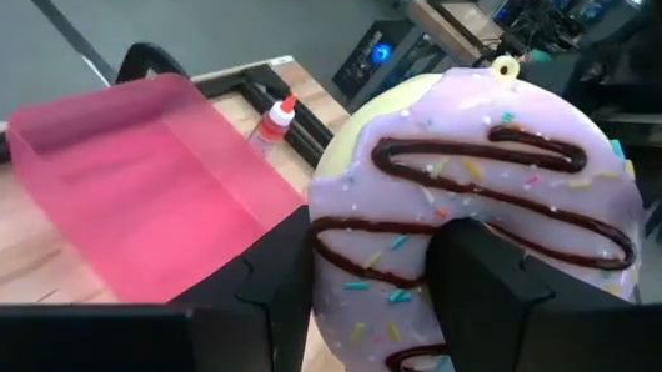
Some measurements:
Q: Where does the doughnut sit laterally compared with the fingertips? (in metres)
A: right 0.022 meters
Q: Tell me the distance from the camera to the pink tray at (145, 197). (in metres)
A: about 0.412 meters
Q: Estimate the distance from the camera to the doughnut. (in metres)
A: about 0.088 meters
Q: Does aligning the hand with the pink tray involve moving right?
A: no
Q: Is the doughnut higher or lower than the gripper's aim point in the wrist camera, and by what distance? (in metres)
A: up 0.014 meters
